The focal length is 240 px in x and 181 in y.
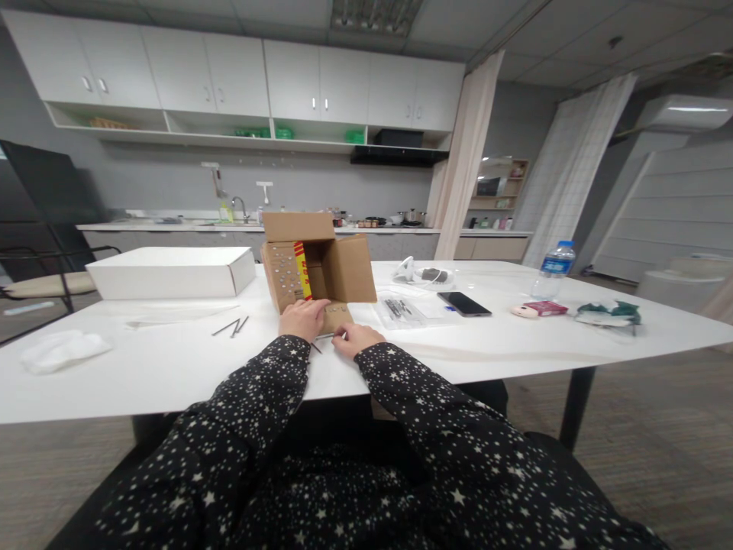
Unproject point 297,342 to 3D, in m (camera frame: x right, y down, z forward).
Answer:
(-0.115, 0.149, 0.392)

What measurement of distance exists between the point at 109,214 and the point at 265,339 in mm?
3284

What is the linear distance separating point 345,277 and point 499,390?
0.551m

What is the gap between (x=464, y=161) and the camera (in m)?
2.181

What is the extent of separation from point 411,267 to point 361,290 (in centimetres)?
39.0

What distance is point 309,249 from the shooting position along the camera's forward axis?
0.679 meters

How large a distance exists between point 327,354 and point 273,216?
373 millimetres

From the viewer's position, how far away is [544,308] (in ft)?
2.166

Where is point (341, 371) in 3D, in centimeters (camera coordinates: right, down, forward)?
(-4.1, 21.0, 38.4)

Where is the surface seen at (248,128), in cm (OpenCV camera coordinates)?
(-104.8, -171.6, 212.5)

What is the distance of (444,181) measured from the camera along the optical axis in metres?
2.480

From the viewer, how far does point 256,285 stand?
80.2 cm

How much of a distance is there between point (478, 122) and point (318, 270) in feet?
7.336

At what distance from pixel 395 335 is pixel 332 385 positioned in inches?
7.27

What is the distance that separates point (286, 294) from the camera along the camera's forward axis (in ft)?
1.649

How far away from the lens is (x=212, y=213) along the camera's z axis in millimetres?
2594

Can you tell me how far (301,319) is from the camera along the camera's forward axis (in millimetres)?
404

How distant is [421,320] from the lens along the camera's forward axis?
568mm
